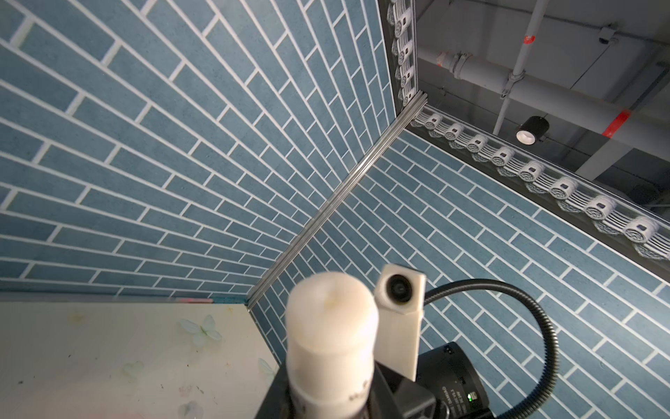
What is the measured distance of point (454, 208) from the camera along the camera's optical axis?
700mm

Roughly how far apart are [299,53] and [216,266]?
556 mm

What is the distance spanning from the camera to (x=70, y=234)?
40.9 centimetres

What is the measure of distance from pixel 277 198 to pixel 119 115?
1.244ft

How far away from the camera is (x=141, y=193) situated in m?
0.44

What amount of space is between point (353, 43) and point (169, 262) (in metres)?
0.65

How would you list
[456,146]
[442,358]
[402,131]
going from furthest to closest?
[402,131] → [456,146] → [442,358]

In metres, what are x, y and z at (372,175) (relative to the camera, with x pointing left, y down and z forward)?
(-0.164, -0.177, 0.837)

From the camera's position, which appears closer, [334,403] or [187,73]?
[334,403]

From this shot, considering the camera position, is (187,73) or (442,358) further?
(187,73)

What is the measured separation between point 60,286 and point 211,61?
48.5 centimetres

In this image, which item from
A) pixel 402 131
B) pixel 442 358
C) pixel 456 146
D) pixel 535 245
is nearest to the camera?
pixel 442 358

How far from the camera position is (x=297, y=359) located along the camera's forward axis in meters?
0.06

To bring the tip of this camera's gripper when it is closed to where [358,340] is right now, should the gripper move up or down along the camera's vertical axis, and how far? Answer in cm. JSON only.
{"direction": "up", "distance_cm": 2.6}

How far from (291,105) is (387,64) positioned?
0.31 metres

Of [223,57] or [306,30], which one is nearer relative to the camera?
[223,57]

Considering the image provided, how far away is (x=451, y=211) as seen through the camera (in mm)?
702

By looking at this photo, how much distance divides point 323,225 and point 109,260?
58.4cm

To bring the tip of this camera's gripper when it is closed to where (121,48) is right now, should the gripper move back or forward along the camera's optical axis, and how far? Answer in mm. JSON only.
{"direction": "forward", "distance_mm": 224}

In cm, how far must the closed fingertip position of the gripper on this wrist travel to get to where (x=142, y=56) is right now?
45.4

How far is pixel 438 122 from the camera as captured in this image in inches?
31.05

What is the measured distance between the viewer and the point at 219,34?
37.4 cm

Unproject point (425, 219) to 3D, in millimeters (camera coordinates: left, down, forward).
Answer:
(-308, -27, 726)

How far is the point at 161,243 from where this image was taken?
0.53 m

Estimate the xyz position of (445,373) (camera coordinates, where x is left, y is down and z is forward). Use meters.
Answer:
(-0.114, 0.128, 0.222)

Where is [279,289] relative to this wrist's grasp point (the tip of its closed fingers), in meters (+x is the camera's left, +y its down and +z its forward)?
(0.171, 0.158, 0.779)

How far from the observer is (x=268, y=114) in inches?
19.98
